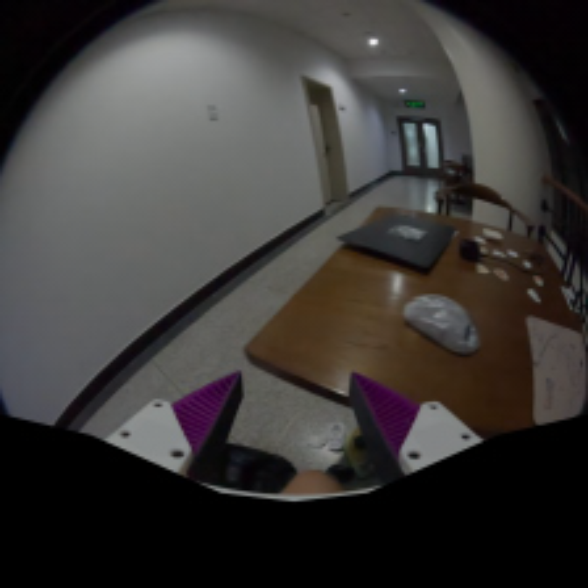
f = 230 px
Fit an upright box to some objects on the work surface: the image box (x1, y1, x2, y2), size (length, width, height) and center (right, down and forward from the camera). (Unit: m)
1. clear plastic bag: [404, 294, 480, 354]; [0.119, 0.066, 0.031]; [0.208, 0.043, 0.262] m

